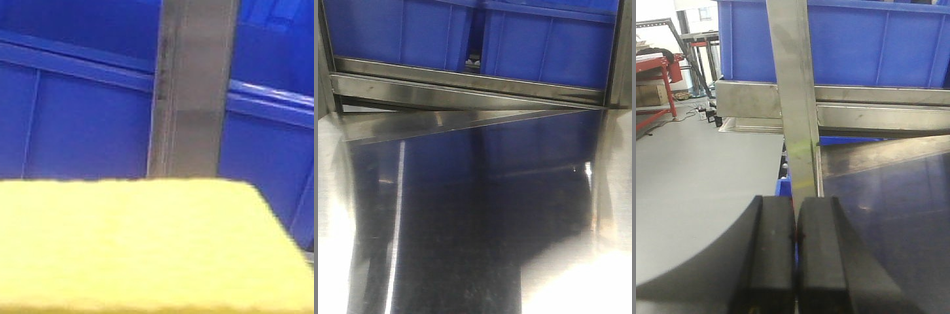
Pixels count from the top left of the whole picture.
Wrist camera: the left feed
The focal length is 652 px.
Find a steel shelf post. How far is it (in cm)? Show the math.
Location: (204, 24)
Opposite edges: (159, 25), (234, 31)
Span in pixels = √((234 − 159)² + (31 − 25)²) = 75 px
Physical span ≈ 6.1 cm
Distance from the camera = focal length × physical span ÷ span in pixels = 652 × 6.1 ÷ 75 = 53.0 cm
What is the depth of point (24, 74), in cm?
63.0
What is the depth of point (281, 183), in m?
0.66
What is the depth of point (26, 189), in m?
0.10
